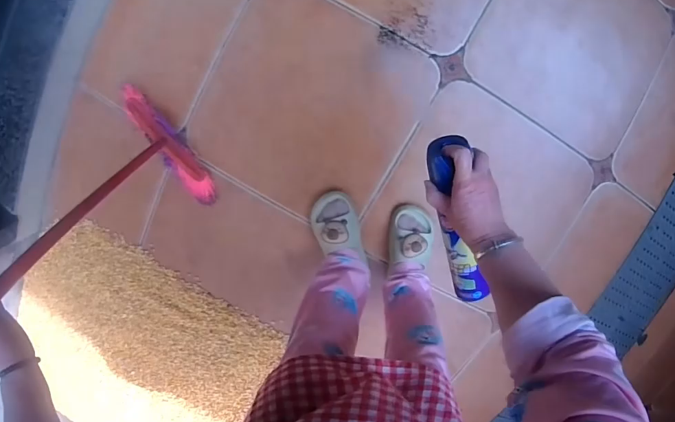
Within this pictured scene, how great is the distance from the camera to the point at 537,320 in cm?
35.5

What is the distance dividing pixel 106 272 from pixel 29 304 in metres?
0.491

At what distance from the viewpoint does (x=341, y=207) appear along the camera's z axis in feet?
3.303

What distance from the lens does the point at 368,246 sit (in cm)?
107.9

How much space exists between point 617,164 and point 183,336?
4.409 feet

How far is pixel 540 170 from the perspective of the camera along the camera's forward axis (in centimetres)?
98.5

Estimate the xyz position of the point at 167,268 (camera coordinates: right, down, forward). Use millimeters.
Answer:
(-491, 177, 1156)

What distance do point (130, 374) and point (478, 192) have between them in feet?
4.538

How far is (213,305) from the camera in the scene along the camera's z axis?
117.2cm

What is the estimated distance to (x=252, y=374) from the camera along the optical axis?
125.5cm

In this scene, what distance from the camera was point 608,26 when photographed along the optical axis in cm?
84.7

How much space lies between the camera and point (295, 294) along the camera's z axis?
1.160 m

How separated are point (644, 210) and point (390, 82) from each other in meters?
0.811

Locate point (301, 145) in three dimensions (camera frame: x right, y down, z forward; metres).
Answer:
(-0.088, -0.158, 1.019)

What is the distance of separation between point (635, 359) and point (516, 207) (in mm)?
821

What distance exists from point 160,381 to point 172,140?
86.7cm

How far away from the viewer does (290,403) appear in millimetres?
593

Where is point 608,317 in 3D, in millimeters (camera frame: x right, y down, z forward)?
(837, 365, 1115)
